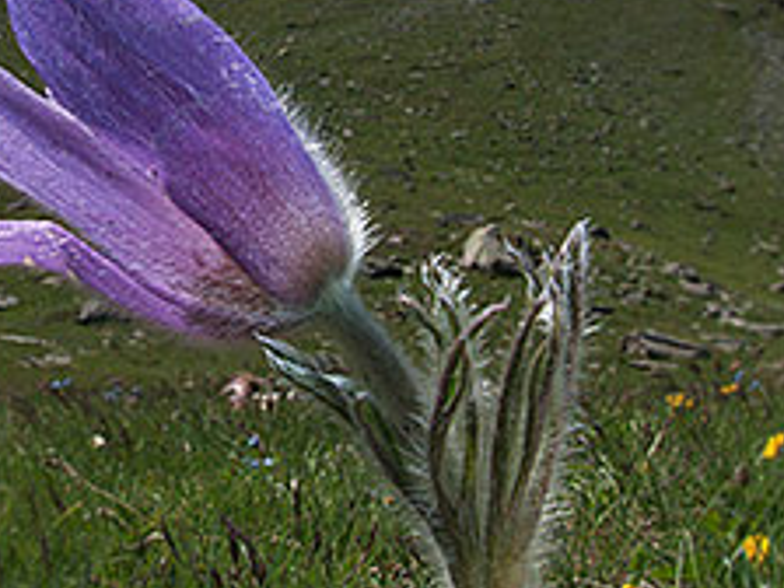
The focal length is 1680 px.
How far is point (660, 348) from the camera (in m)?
6.294
